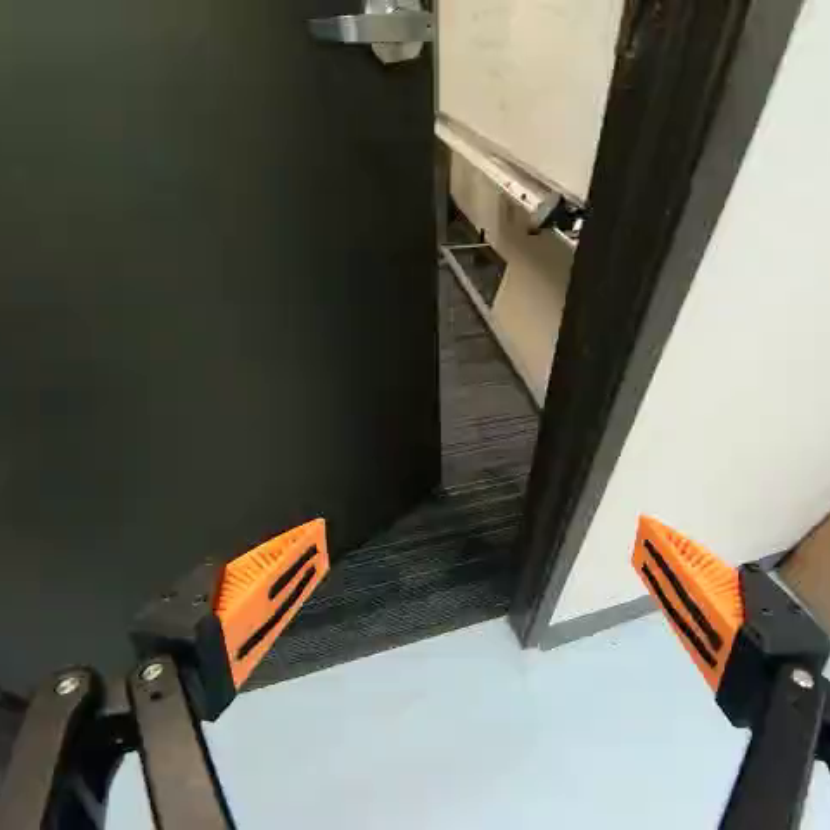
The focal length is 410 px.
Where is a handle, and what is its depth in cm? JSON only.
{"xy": [370, 30], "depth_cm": 44.8}
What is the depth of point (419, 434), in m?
1.027
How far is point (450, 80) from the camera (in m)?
1.631
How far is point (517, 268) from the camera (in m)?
1.692
